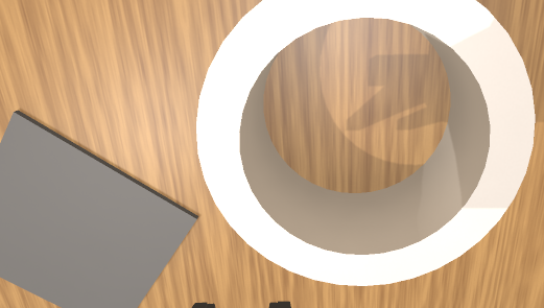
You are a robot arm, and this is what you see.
Euclidean distance pixel (463,164) to the tile @ (70,226):
17cm
depth order pixel (193,57) vs pixel (247,56) - farther:
Pixel (193,57)
farther one between pixel (463,164) and pixel (237,287):
Pixel (237,287)
sensor-to-tile @ (70,226) distance:
21cm
